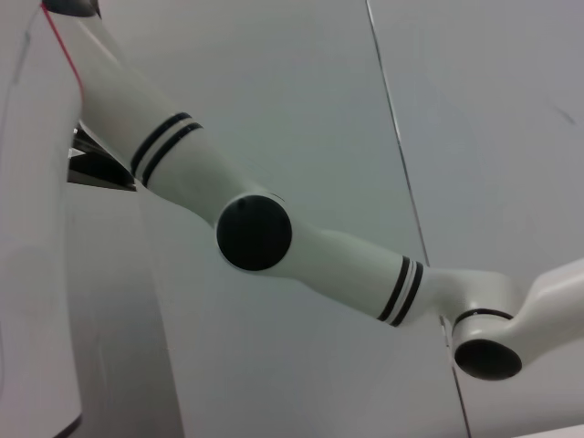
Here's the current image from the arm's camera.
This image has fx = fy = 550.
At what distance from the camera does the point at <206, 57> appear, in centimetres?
Depth: 83.4 centimetres.
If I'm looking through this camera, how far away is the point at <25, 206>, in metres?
Somewhere near 0.292 metres.
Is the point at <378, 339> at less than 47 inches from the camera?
yep
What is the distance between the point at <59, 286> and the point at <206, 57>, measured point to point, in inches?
Close to 23.3 inches.
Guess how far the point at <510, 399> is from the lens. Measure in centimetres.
Estimated at 77.8 centimetres.
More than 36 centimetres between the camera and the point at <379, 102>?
yep
